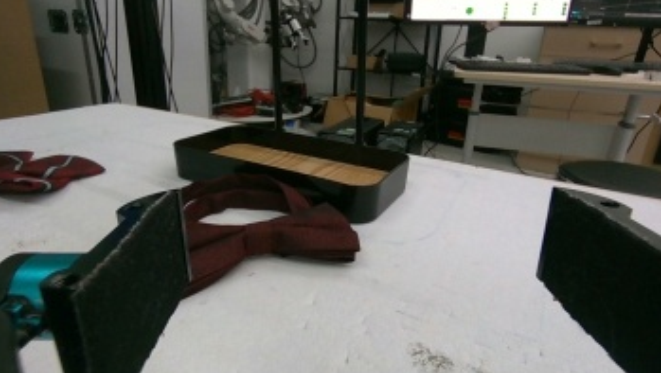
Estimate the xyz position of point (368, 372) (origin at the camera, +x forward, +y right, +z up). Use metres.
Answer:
(0.171, 0.016, -0.078)

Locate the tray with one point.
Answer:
(298, 169)

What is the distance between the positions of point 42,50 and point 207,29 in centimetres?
90.8

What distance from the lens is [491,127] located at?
1810mm

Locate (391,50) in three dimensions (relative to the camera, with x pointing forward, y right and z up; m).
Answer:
(3.208, 0.467, 1.054)

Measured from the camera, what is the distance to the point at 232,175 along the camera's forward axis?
329 mm

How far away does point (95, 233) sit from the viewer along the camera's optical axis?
26.9cm

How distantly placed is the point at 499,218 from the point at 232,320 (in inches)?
8.58

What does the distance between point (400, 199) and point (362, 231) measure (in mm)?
69

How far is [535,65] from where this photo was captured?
1.447 meters

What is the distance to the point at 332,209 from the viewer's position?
0.281m

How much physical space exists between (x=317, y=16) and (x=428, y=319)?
3.386 meters

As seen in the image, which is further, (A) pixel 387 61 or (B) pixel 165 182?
(A) pixel 387 61

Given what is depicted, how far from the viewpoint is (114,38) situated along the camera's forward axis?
4.760 ft

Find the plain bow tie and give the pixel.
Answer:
[269,226]

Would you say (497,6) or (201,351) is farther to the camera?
(497,6)

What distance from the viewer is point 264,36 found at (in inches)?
110.83

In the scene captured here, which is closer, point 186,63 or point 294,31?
point 186,63

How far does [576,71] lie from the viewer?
1380mm
